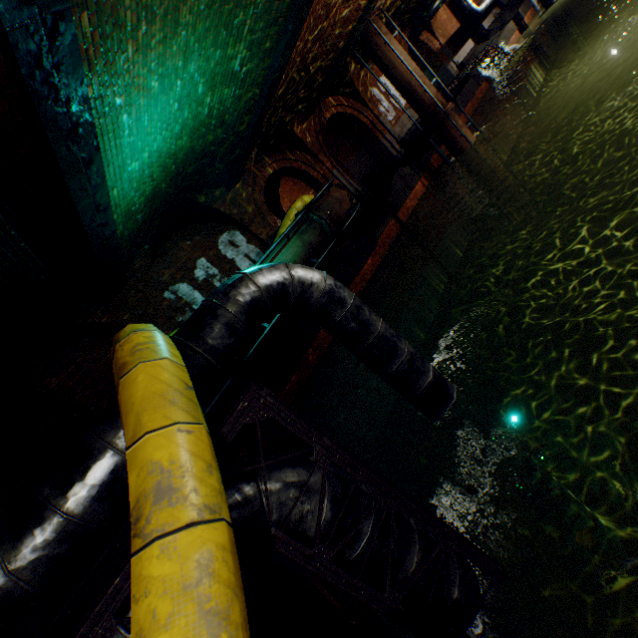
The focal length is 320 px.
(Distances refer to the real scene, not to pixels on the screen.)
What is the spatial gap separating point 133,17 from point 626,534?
32.5ft

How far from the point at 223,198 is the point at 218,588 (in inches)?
436

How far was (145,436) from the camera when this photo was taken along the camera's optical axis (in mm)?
1587

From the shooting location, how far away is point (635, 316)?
7363 millimetres

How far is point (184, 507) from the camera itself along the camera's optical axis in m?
1.38

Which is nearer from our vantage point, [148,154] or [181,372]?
[181,372]

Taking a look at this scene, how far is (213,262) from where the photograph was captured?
11141 millimetres

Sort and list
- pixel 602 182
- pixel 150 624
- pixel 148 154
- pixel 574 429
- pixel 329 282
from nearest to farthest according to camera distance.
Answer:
pixel 150 624
pixel 329 282
pixel 148 154
pixel 574 429
pixel 602 182

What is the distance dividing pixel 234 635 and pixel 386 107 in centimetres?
2078

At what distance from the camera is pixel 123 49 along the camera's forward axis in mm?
3619

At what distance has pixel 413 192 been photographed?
43.7 ft

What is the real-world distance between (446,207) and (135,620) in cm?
1562

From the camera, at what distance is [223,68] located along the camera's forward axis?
584 cm

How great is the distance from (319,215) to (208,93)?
3439 millimetres

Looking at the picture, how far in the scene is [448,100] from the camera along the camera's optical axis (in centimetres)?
1775

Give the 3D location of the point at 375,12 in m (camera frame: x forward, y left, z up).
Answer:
(11.18, -1.97, 10.74)

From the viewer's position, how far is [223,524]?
1433mm

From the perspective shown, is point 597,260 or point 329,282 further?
point 597,260

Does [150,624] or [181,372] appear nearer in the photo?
[150,624]

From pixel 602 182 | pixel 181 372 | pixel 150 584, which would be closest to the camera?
pixel 150 584

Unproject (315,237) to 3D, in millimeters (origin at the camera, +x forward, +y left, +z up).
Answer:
(8195, 90, 2087)

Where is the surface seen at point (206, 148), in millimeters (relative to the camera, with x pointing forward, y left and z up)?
(7750, 2725, 4154)

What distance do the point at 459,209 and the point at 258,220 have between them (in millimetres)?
9367
